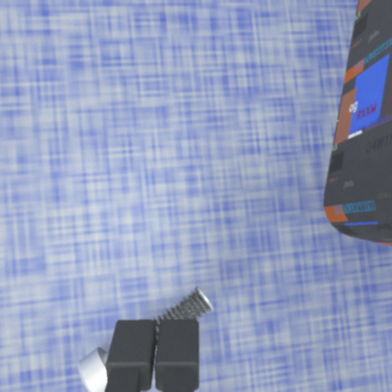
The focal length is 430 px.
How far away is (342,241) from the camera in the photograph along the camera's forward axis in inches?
6.10

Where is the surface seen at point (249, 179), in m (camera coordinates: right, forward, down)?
(0.019, 0.152, -0.006)

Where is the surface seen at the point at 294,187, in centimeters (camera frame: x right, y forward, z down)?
(3.6, 15.4, -0.3)

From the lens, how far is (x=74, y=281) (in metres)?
0.141

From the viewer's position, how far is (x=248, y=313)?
0.485ft

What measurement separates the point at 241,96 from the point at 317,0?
4.9 centimetres

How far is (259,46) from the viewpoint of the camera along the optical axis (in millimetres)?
157

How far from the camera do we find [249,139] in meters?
0.153

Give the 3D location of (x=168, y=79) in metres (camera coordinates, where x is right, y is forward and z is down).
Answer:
(-0.010, 0.151, -0.041)

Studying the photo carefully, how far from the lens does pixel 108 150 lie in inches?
5.74

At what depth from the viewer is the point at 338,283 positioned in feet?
0.503

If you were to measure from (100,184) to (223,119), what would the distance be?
0.159 feet

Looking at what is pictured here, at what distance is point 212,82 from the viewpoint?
15.3 centimetres

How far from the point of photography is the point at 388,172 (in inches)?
4.58
